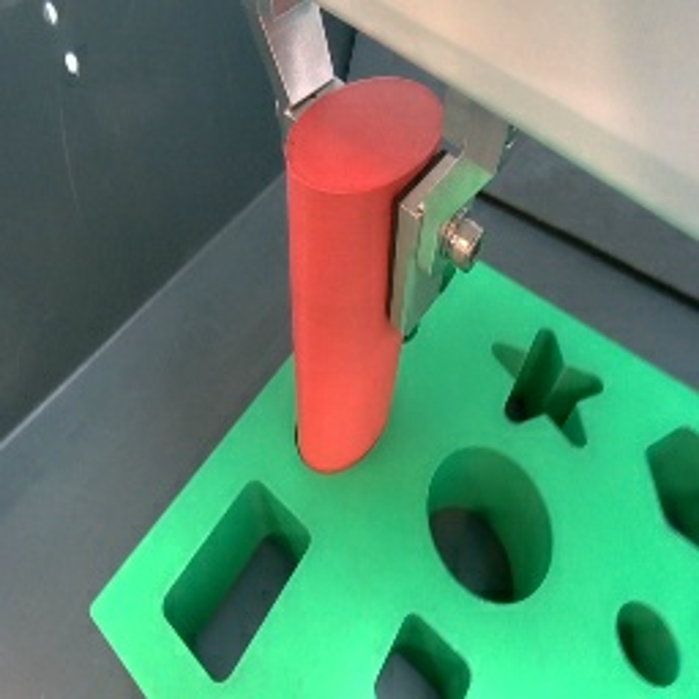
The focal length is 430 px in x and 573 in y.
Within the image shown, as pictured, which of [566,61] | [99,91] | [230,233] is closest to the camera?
[566,61]

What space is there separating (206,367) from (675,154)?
0.829 feet

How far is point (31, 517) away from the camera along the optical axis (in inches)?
8.72

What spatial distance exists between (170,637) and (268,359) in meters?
0.15

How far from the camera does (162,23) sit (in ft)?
0.87

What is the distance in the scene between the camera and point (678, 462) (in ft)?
0.70

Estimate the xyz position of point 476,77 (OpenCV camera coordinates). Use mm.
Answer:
(25, -38, 79)

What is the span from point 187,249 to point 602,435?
0.915ft

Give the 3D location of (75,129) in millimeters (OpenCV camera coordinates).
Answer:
(-151, -93, 239)

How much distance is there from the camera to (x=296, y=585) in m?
0.16

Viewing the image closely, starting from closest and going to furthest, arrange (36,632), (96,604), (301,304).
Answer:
(301,304) → (96,604) → (36,632)

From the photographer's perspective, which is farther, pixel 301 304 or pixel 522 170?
pixel 522 170

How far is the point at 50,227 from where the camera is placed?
23.9cm

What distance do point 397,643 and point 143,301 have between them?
23.4 centimetres

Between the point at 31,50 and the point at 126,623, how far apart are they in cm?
21.5

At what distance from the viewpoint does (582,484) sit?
187 millimetres

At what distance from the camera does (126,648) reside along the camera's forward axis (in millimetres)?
150

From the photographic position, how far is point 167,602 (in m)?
0.16

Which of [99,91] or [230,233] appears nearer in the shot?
[99,91]

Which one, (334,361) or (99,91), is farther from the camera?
(99,91)

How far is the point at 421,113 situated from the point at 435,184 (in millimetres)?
23

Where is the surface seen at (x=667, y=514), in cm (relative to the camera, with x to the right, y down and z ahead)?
(17.7, 6.8, 22.9)

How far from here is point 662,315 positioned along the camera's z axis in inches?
12.19
